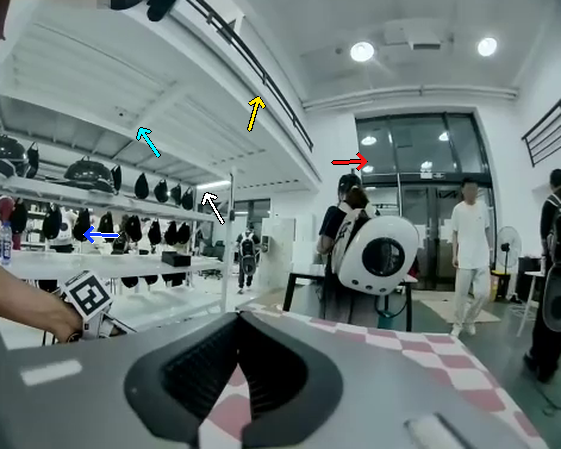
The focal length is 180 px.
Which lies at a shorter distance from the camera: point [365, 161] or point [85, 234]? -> point [85, 234]
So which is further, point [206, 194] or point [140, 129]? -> point [206, 194]
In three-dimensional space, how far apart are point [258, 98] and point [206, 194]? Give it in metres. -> 4.61 m
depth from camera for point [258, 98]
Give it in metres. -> 1.96 m
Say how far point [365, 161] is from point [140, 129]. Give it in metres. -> 5.09 m
